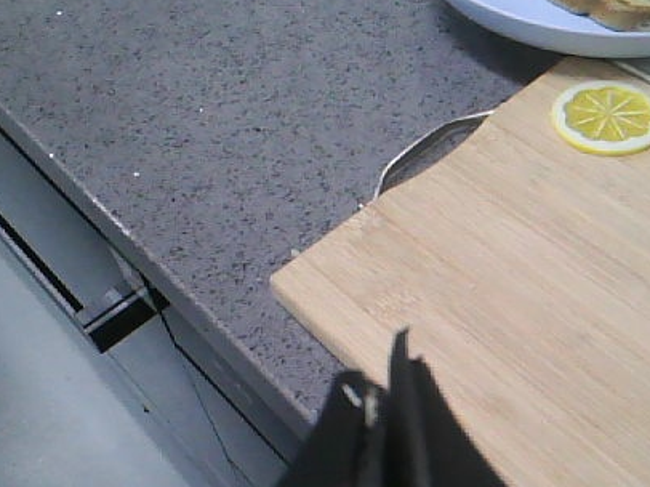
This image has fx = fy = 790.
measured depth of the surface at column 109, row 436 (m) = 1.338
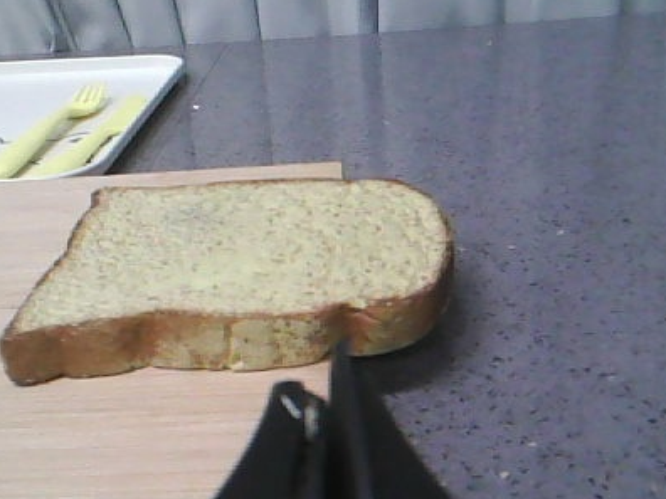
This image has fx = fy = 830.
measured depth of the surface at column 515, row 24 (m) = 0.730
